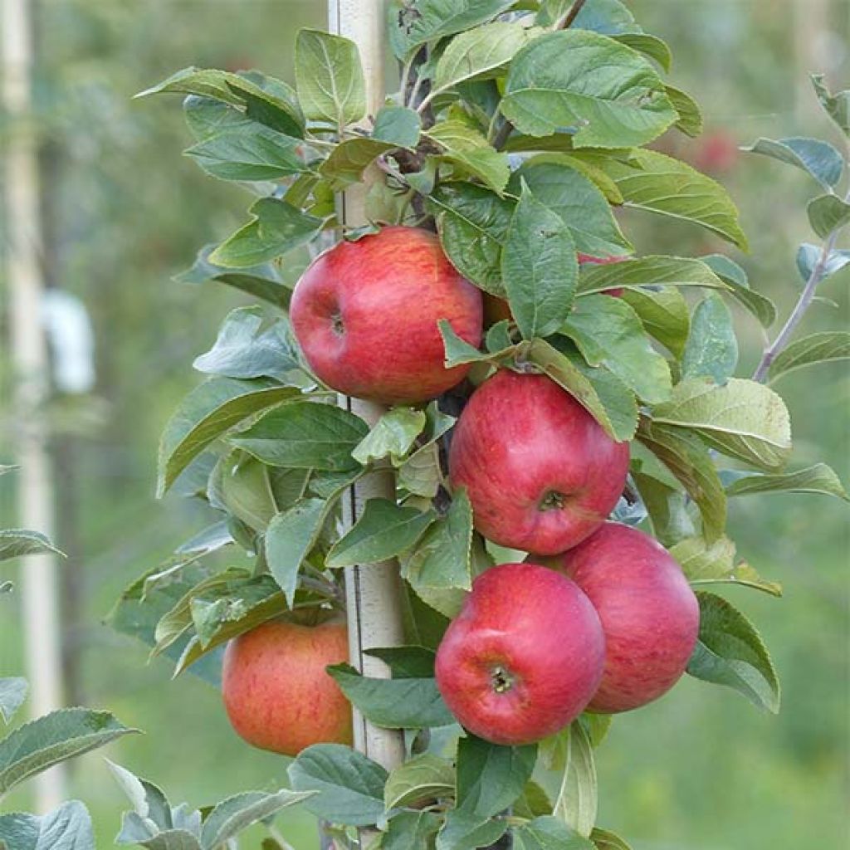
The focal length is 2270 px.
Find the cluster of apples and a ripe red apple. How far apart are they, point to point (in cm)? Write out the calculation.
Cluster of apples: at (517, 499), depth: about 91.1 cm
Ripe red apple: at (635, 613), depth: about 92.1 cm
Difference in the image plane: about 6.7 cm
Depth difference = 92.1 - 91.1 = 1.0 cm
Total distance = sqrt(difference in the image plane^2 + depth difference^2) = sqrt(6.7^2 + 1.0^2) = 6.8 cm
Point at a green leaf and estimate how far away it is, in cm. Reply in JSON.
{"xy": [586, 90], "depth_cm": 90.8}
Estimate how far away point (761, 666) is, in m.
0.967
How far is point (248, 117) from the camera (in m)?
0.919
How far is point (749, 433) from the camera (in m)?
0.933
